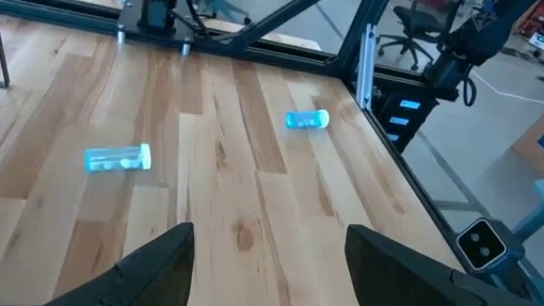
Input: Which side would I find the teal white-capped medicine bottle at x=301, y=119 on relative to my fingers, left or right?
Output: Right.
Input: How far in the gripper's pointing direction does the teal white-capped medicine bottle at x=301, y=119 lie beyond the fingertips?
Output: 16.0in.
